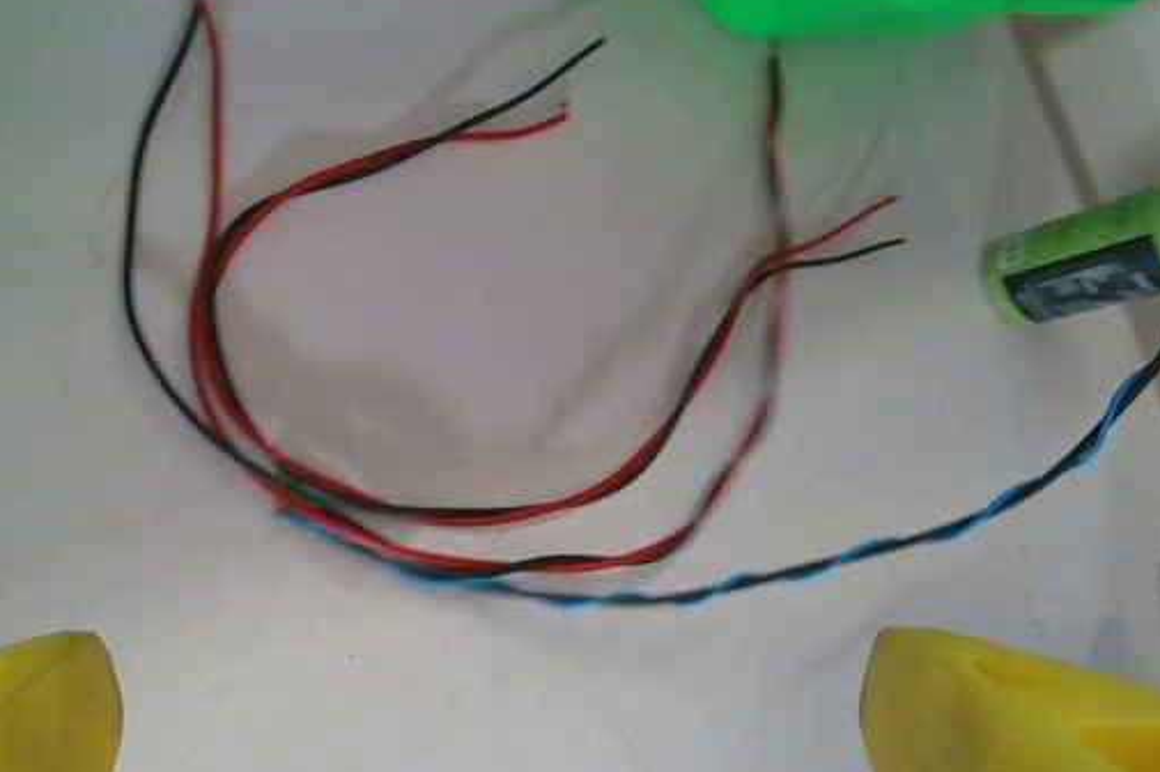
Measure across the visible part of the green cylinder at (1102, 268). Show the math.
Physical size ≈ 4.5 cm
Endpoints: (1086, 211), (1112, 302)
Size in pixels = √((1112 − 1086)² + (302 − 211)²) = 95 px
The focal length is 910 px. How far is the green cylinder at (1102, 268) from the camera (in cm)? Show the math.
Distance from the camera = focal length × physical size / size in pixels = 910 × 4.5 / 95 = 43.1 cm
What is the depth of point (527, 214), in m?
0.344
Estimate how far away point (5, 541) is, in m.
0.240
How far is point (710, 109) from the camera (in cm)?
40.5
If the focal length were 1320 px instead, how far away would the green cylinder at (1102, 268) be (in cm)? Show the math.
Distance from the camera = focal length × physical size / size in pixels = 1320 × 4.5 / 95 = 62.5 cm
